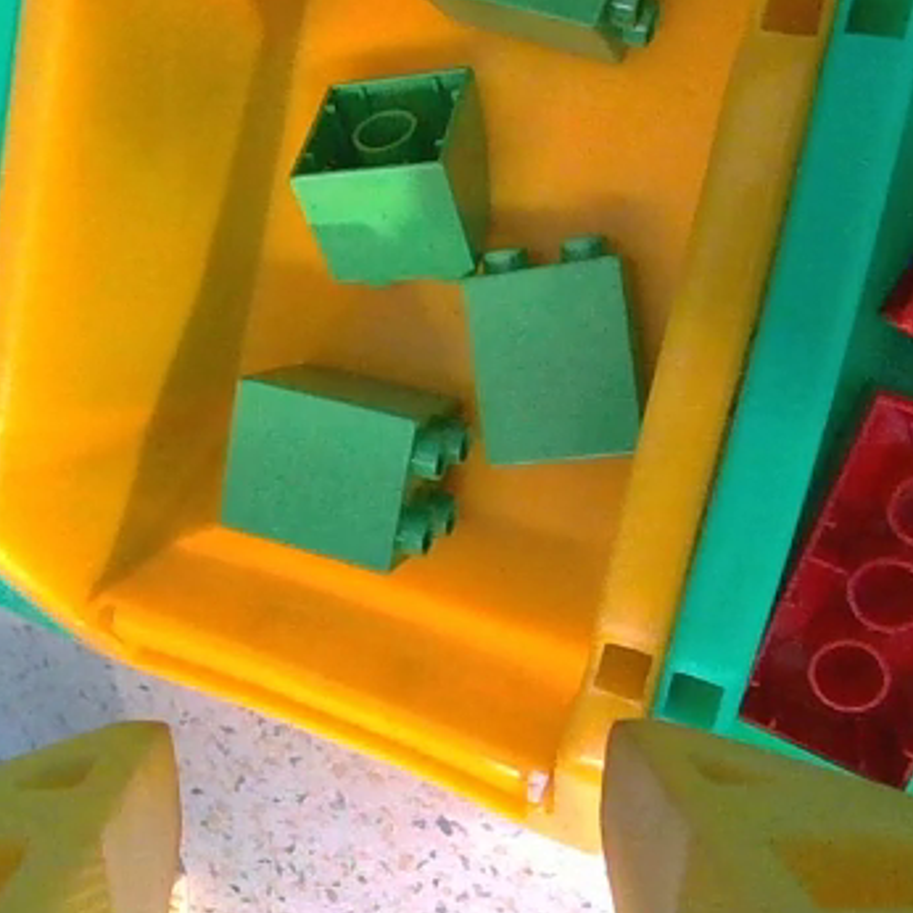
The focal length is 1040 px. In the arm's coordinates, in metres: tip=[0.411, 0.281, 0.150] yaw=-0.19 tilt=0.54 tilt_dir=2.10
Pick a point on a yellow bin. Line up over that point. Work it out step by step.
Yellow bin: at (186, 64)
Going straight down, the gripper lands at: (618, 520)
Gap right in the picture ≈ -0.073 m
Gap up in the picture ≈ 0.090 m
Picture right, in the arm's axes = (cos(yaw), sin(yaw)) = (cos(-0.19), sin(-0.19)) = (0.982, -0.189)
Picture up, in the arm's axes = (-sin(yaw), cos(yaw)) = (0.189, 0.982)
Move = gap right × picture right + gap up × picture up = -0.073 × (0.982, -0.189) + 0.090 × (0.189, 0.982) = (-0.055, 0.102) m
Target = tip + move = (0.411, 0.281) + (-0.055, 0.102) = (0.356, 0.383) m
Length of the move = √((-0.055)² + 0.102²) = 0.116 m
Lined up to begin with (within 0.02 m)? 0.116 ≥ 0.02, so no
